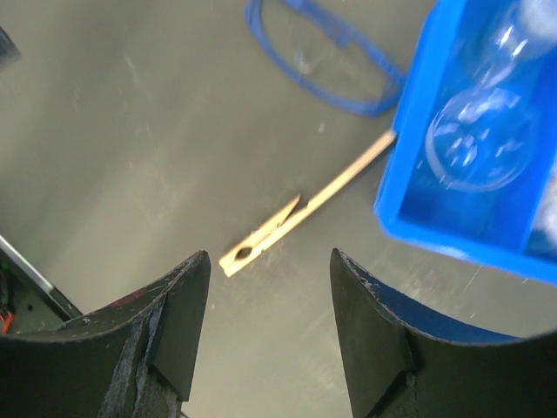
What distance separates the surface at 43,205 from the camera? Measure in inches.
13.1 inches

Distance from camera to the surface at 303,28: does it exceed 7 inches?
yes

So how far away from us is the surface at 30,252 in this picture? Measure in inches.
13.4 inches

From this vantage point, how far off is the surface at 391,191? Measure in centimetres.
19.7 centimetres

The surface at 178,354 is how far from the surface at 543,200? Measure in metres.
0.252 metres

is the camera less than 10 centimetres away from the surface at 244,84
no

